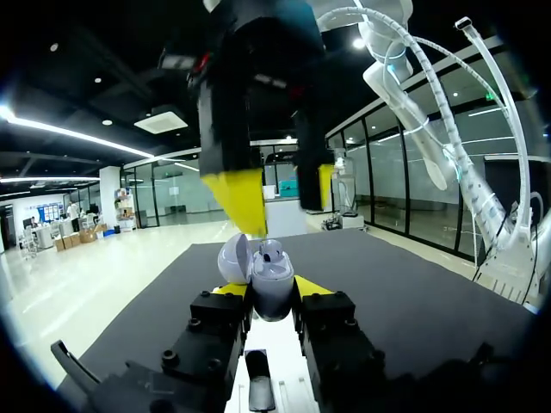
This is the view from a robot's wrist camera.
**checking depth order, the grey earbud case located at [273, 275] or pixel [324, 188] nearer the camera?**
the grey earbud case located at [273, 275]

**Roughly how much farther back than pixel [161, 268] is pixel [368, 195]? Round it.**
about 57 inches

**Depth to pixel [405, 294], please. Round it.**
about 9 inches

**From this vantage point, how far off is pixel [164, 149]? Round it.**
about 174 inches

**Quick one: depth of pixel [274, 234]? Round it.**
about 101 inches

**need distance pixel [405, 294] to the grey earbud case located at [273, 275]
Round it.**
about 11 inches

